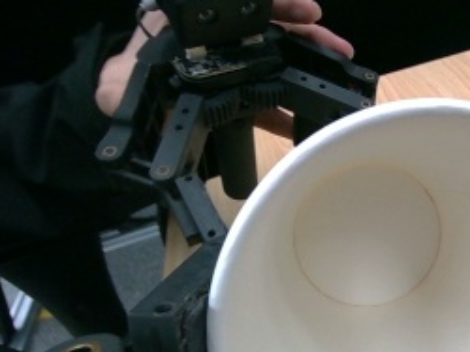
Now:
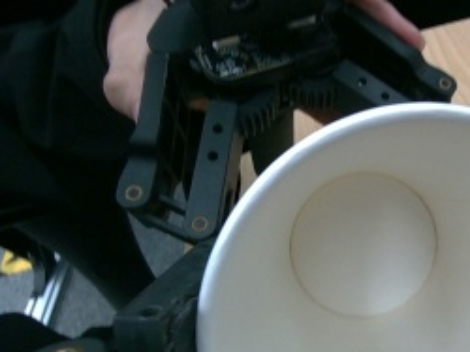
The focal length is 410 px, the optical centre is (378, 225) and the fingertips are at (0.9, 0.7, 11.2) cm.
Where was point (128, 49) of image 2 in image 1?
[116, 73]
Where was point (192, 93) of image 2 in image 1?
[167, 101]
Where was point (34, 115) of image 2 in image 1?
[29, 156]
